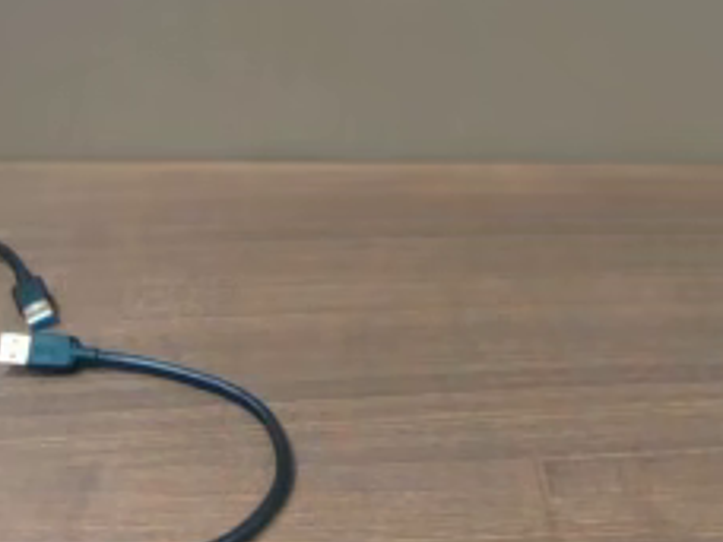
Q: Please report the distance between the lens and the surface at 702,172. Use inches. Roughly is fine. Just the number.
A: 24
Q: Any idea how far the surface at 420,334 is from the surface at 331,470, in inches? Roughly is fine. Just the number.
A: 4
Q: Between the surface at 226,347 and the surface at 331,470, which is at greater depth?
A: surface at 226,347
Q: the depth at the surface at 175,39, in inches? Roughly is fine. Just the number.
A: 23
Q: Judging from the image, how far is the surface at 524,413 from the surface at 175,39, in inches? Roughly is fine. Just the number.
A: 12
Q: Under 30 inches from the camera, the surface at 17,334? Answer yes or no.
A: yes
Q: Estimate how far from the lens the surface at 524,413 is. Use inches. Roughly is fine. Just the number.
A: 16
